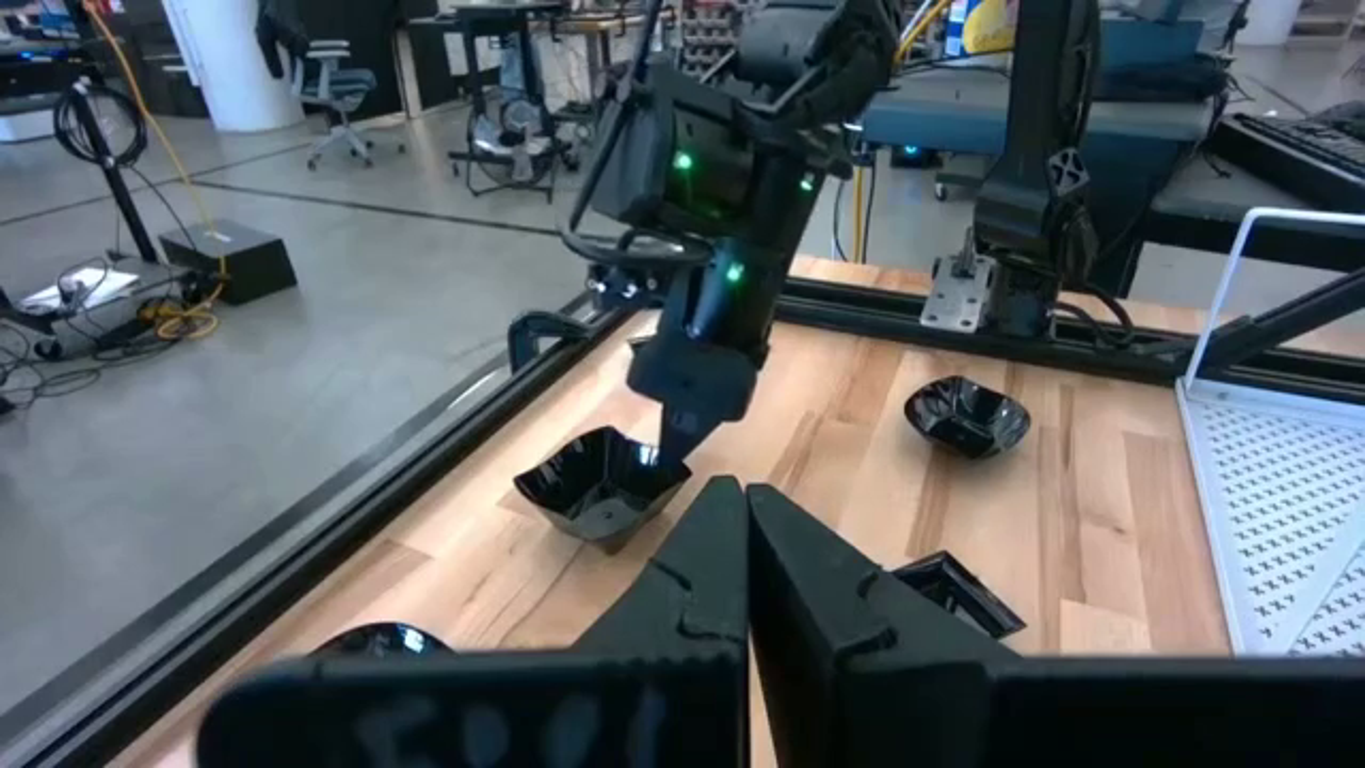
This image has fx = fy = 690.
To pick up the small black dish seen at <973, 419>, how wide is it across? Roughly is fine. Tell me briefly. Close to 8 centimetres.
